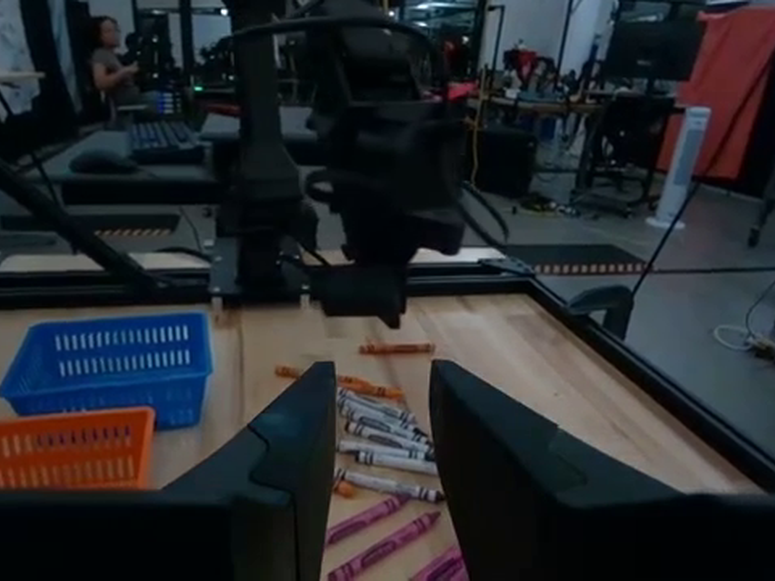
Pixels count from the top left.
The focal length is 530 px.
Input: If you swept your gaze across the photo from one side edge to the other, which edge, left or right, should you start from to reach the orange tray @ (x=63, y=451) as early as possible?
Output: left
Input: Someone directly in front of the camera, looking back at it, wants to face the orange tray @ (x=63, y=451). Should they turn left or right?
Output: right
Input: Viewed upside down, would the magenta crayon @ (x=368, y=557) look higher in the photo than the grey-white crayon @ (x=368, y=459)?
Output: yes
